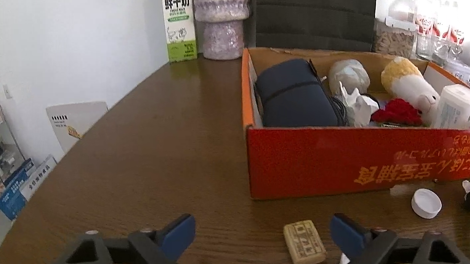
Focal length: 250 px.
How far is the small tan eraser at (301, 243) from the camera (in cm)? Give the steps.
Physical span ≈ 2.3 cm
Edge pixels: (288, 248), (320, 238)
Apparent span = sqrt((320 - 288)^2 + (248 - 238)^2) = 34 px
Distance from the camera = focal length * physical span / apparent span = 250 * 2.3 / 34 = 16.9 cm
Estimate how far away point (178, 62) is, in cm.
54.2
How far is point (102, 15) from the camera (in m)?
0.564
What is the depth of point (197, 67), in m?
0.501
